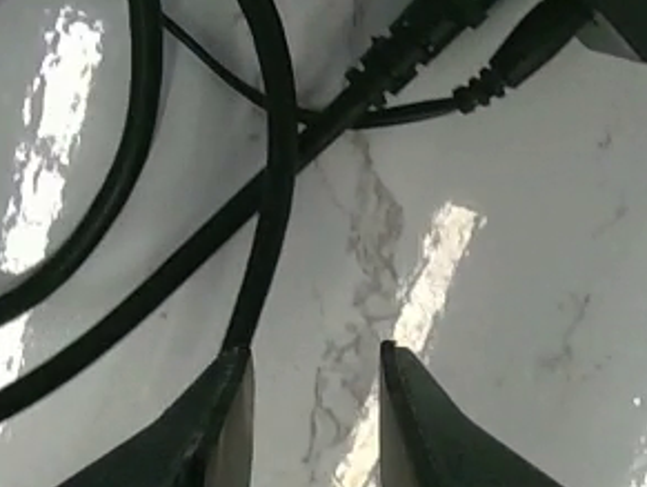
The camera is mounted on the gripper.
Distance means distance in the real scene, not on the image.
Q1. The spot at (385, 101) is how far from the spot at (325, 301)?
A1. 4.3 cm

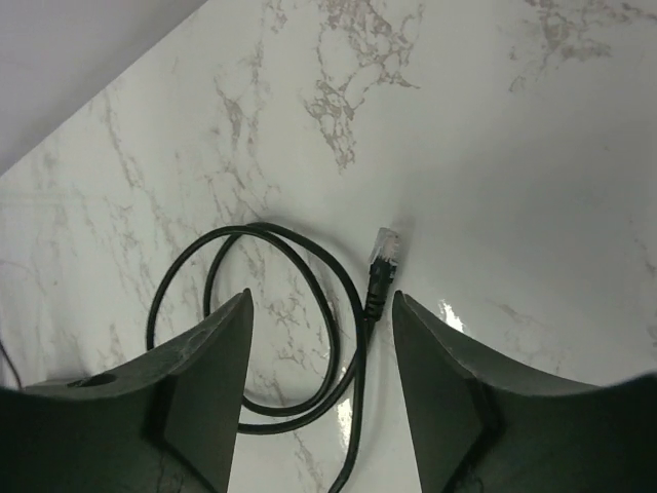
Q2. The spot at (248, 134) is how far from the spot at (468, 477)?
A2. 22.7 cm

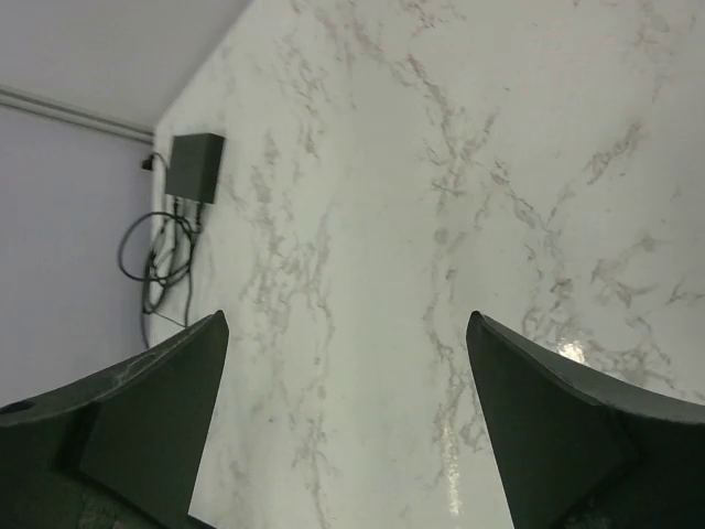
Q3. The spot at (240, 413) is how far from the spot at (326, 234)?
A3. 25.8 cm

